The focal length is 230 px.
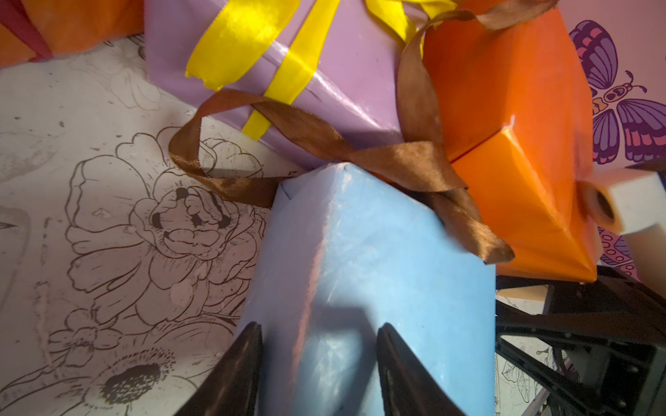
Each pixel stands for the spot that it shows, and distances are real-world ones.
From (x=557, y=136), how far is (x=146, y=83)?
0.259 m

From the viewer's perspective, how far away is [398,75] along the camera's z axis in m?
0.127

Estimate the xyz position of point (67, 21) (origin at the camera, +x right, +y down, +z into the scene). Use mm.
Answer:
(-111, -75, 102)

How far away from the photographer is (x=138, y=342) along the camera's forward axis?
119 mm

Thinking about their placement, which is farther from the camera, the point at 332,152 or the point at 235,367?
the point at 332,152

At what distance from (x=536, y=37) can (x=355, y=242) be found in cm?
18.2

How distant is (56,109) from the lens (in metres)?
0.118

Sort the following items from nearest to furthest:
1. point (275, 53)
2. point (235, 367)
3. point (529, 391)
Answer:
point (235, 367) → point (275, 53) → point (529, 391)

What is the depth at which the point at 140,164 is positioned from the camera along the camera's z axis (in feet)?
0.432

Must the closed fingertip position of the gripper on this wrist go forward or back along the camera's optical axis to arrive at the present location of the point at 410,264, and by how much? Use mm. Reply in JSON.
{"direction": "forward", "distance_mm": 19}

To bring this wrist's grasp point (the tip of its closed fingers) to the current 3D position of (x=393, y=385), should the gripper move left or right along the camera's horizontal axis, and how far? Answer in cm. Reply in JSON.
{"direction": "right", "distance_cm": 2.3}

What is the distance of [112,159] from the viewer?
4.96 inches

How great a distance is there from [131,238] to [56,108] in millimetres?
72

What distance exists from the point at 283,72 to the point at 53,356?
0.520ft

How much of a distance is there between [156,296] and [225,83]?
11.0cm

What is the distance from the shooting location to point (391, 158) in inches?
4.51

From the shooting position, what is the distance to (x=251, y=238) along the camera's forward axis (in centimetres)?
15.4

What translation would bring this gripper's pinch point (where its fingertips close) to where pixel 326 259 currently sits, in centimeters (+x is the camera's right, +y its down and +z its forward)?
(0.2, -2.9, 0.0)

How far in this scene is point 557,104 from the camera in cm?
15.9

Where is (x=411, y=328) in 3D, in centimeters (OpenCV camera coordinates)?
(4.2, 5.5, 10.9)

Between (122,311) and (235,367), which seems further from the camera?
(122,311)

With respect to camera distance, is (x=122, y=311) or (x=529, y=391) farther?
(x=529, y=391)

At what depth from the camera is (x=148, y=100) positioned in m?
0.139

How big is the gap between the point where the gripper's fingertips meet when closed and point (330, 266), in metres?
0.027

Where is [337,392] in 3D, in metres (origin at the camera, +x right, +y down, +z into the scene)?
(0.006, 0.067, 0.088)

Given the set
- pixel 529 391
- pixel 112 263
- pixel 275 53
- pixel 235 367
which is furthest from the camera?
pixel 529 391

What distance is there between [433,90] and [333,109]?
0.182ft
